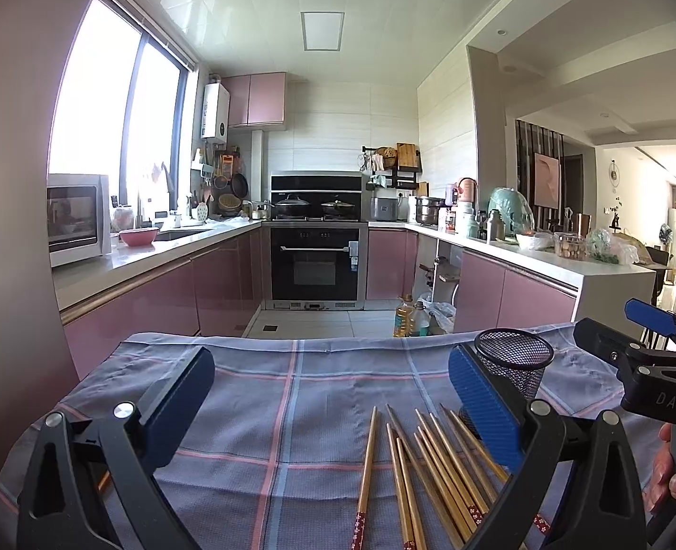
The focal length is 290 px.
Operator: how much further is the desk at (x=280, y=385) than the chopsticks at (x=434, y=497) from the cam
(in millimeters) Tell me briefly.
Robot: 164 mm, approximately.
Operator: I'd like the distance from the camera to the blue-grey checked cloth at (x=252, y=494). (in millimeters) Tell me briefly.
Robot: I'd say 175 mm.
Operator: Need to know if the spot at (x=183, y=452) is further from the camera than the spot at (x=182, y=200).
Robot: Nope.
Operator: Need depth of the spot at (x=349, y=100) from the camera. (in millimeters) Tell me briefly.
Robot: About 2674 mm from the camera.
Operator: Which sits further from the lens, the spot at (x=391, y=26) or the spot at (x=374, y=79)? Tell me briefly.
Robot: The spot at (x=374, y=79) lies farther out.
Operator: Work out how far the spot at (x=330, y=74) is from the camera's viewpoint. (in millimeters) Tell me briefly.
Robot: The depth is 2421 mm.
Operator: Give me the depth of the spot at (x=551, y=397). (in millimeters) Tell me briefly.
Robot: Roughly 276 mm.
